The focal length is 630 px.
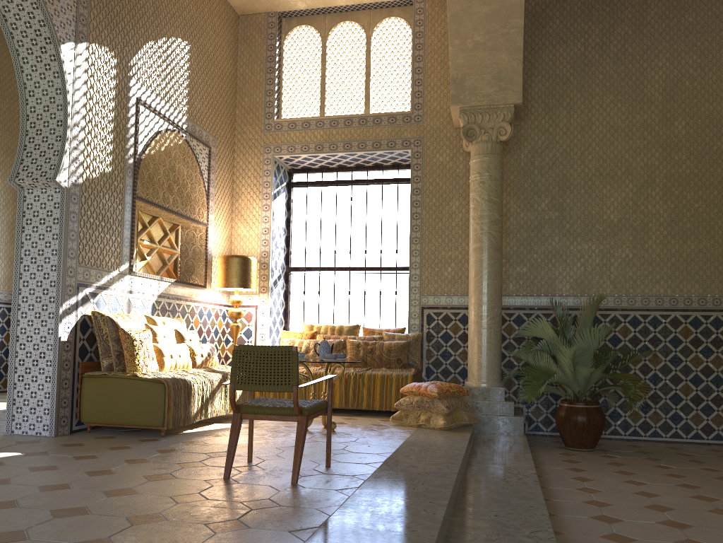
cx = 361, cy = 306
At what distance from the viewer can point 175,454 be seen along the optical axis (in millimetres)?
6766

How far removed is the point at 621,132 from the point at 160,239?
329 inches

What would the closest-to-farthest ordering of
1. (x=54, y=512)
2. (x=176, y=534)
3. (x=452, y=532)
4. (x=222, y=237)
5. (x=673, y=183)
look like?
(x=176, y=534)
(x=54, y=512)
(x=452, y=532)
(x=673, y=183)
(x=222, y=237)

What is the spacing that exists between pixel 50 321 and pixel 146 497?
3.86 metres

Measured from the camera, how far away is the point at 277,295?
42.6 ft

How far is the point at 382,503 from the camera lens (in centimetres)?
488

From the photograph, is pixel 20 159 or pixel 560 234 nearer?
pixel 20 159

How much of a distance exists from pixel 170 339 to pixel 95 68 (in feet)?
12.7

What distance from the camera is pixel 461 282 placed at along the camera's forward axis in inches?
460

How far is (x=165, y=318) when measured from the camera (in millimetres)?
9943

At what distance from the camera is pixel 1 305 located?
13401mm

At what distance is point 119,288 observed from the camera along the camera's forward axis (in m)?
9.02

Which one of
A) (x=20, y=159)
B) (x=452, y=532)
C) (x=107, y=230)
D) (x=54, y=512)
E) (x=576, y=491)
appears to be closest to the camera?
(x=54, y=512)

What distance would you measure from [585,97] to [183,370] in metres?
8.52

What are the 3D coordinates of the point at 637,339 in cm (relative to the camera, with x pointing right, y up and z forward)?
(484, -58, 1098)

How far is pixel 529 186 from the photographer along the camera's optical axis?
11.5 m

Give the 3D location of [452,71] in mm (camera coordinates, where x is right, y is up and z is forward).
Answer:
(1576, 4051, 10773)

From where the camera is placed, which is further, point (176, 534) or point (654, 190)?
point (654, 190)

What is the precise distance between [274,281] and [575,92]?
677cm

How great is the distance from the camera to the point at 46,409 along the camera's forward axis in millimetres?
7738

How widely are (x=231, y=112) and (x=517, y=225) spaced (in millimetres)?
6151

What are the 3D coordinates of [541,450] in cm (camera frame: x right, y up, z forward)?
(281, -224, 977)

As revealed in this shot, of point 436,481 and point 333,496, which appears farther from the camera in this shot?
point 436,481
